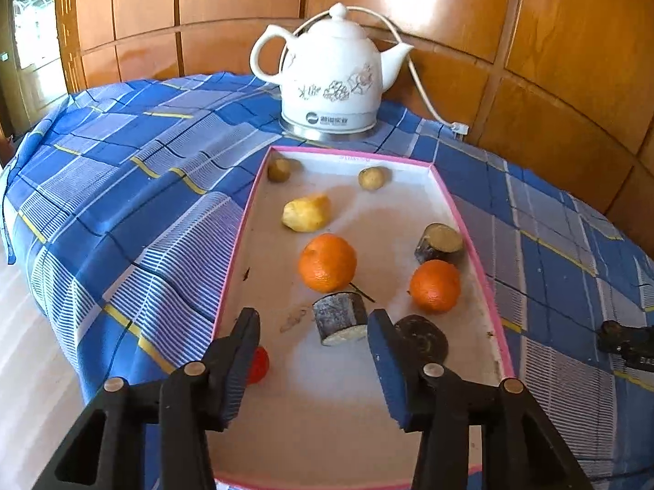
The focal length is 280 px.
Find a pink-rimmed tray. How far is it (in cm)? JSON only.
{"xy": [470, 242], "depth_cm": 21.6}
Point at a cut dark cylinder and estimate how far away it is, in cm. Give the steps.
Pixel: (340, 318)
Endpoints: (315, 323), (366, 311)
Span in the image = √((366 - 315)² + (323 - 311)²) = 52 px
Actual span ≈ 3.3 cm
Distance = focal length · actual span / span in the image = 280 · 3.3 / 52 = 17.8 cm
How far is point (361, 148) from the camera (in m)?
0.375
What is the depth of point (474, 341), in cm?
18.0
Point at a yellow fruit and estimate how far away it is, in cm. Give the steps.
Pixel: (307, 213)
Endpoints: (281, 216), (331, 211)
Span in the image = √((331 - 281)² + (216 - 211)²) = 50 px
Actual span ≈ 4.4 cm
Distance = focal length · actual span / span in the image = 280 · 4.4 / 50 = 24.6 cm
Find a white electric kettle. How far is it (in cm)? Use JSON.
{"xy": [333, 78], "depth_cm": 31.9}
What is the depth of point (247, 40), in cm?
52.4
